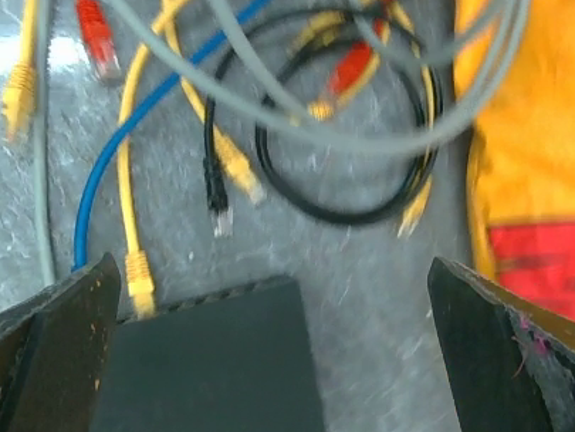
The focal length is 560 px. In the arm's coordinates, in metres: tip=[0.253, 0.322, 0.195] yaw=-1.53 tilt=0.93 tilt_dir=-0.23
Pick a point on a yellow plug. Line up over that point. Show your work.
Yellow plug: at (139, 286)
Where the gripper would land: (170, 236)
Gap right in the image ~ -0.018 m
Gap up in the image ~ -0.025 m
Image right, in the arm's axes = (cos(yaw), sin(yaw)) = (cos(-1.53), sin(-1.53)) = (0.041, -0.999)
Image up, in the arm's axes = (-sin(yaw), cos(yaw)) = (0.999, 0.041)
Move = gap right * image right + gap up * image up = -0.018 * (0.041, -0.999) + (-0.025) * (0.999, 0.041) = (-0.026, 0.017) m
Target = tip + move = (0.253, 0.322) + (-0.026, 0.017) = (0.227, 0.339) m
Distance to move = sqrt((-0.026)**2 + 0.017**2) = 0.031 m
Lined up already (within 0.02 m)? 0.031 >= 0.02, so no
